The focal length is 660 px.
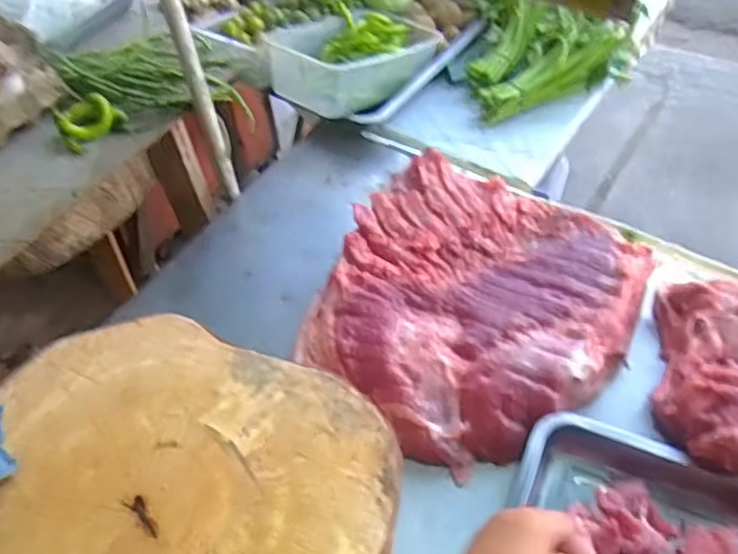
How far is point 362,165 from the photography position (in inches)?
37.79

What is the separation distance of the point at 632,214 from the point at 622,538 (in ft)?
4.957

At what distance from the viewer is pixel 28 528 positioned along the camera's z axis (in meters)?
0.564

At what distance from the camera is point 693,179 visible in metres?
1.937

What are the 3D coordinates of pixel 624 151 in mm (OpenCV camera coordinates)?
(771, -378, 1990)

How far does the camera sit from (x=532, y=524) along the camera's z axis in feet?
1.481

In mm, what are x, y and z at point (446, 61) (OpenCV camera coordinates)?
(121, -337, 1029)

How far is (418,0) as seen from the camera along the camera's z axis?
1.143 meters

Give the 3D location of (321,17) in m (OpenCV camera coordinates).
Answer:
(-0.074, -0.405, 1.031)

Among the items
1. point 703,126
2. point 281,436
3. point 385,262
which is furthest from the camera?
point 703,126

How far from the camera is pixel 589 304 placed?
724mm

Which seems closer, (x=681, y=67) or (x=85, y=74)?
(x=85, y=74)

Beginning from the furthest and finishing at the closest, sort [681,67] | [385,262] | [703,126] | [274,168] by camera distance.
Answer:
[681,67]
[703,126]
[274,168]
[385,262]

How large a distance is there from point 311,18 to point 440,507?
2.480 feet

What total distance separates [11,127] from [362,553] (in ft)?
2.089

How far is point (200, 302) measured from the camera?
2.715ft

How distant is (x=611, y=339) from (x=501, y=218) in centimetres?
19.1

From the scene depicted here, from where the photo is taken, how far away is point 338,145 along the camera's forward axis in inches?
38.44

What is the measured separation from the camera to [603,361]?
2.284ft

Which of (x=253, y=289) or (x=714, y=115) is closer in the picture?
(x=253, y=289)

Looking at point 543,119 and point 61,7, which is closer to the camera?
point 61,7

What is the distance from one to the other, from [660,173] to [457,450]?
5.161 feet

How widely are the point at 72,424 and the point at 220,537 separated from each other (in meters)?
0.186
